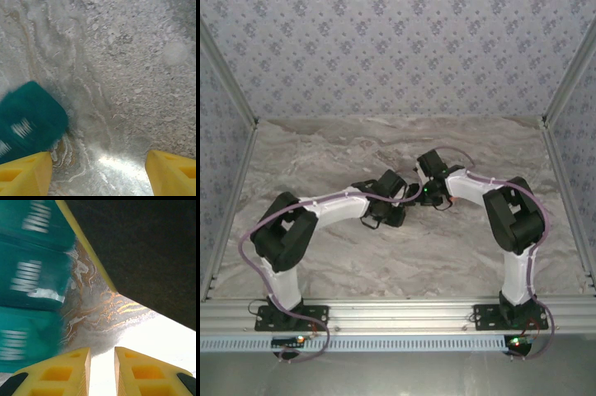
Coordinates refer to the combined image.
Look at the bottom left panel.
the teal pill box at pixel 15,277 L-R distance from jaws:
Left: 5.0 cm
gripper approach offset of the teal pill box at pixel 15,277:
2.2 cm
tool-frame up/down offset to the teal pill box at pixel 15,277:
Up: 3.6 cm
